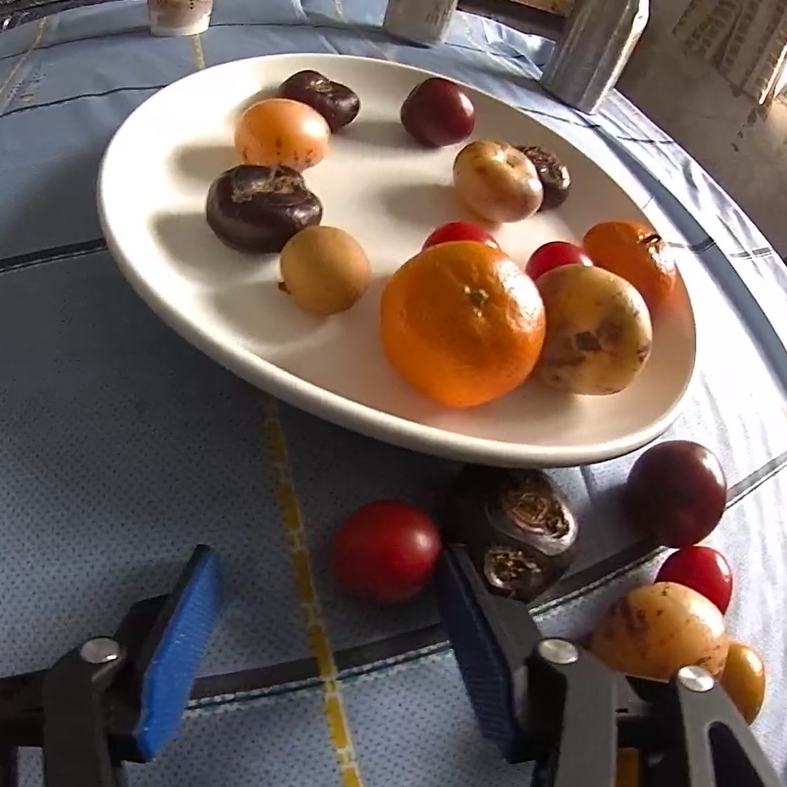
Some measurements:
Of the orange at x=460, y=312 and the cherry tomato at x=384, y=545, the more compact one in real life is the cherry tomato.
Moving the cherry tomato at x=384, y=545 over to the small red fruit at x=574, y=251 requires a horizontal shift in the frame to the right.
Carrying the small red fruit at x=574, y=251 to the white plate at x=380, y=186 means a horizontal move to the left in the frame.
